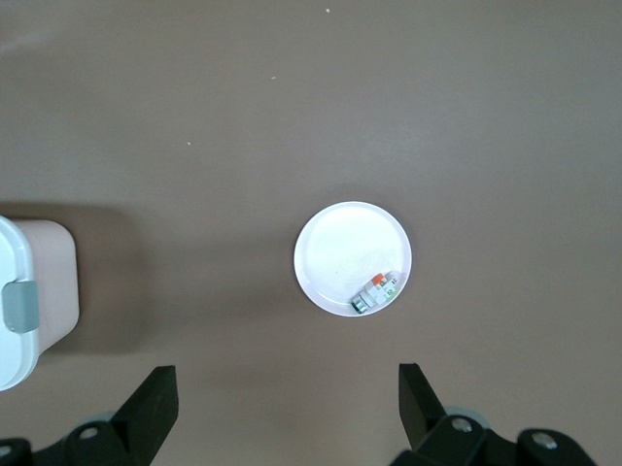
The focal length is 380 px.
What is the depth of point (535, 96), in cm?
57.4
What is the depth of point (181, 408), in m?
0.647
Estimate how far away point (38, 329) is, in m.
0.500
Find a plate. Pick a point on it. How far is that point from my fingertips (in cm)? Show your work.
Where the fingertips would meet: at (288, 371), depth ≈ 16.4 cm
Plate: at (353, 242), depth ≈ 60.7 cm
Forward = object depth − fingertip depth = 60.7 − 16.4 = 44.3 cm
Right of the fingertips ≈ 7.6 cm
Down from the fingertips ≈ -4.7 cm
Distance = √(forward² + right² + down²) = √(44.3² + 7.6² + (-4.7)²) = 45.2 cm
